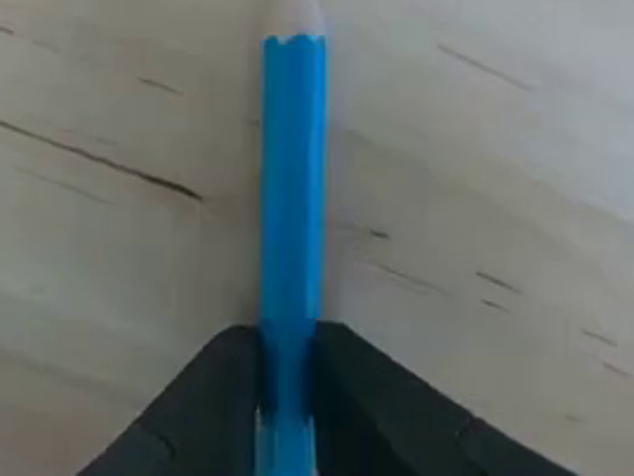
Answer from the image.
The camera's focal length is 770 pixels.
How far is the blue pencil at (291, 144) from where the picture was taken? Don't use digits.
Nine centimetres.
distance from camera to the spot at pixel (588, 83)? Don't use digits.
Ten centimetres.
Find the depth of the spot at pixel (611, 335). Don't use digits.
Eleven centimetres.
Range to the spot at pixel (569, 338)? Don't use digits.
Eleven centimetres.
Estimate the real-world distance between the blue pencil at (291, 144) and the spot at pixel (45, 22). Don't use digits.
Three centimetres.
Report the depth value at the spot at pixel (8, 17). Don't use digits.
Eight centimetres.
camera to the spot at pixel (45, 22) distance pls
Don't use digits.
Eight centimetres.
